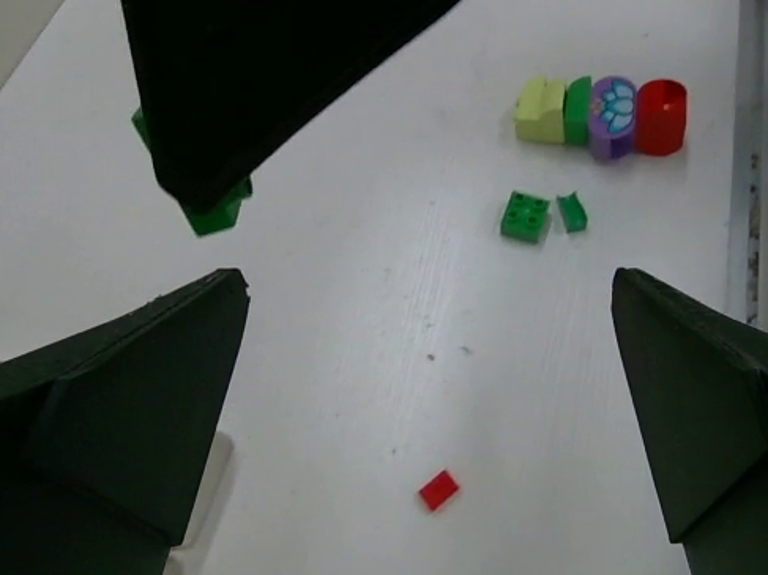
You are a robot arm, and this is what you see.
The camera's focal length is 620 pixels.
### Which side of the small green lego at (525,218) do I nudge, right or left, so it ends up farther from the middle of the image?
left

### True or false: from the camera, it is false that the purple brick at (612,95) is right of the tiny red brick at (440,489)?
false

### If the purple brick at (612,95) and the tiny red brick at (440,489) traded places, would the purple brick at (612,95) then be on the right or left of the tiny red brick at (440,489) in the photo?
left

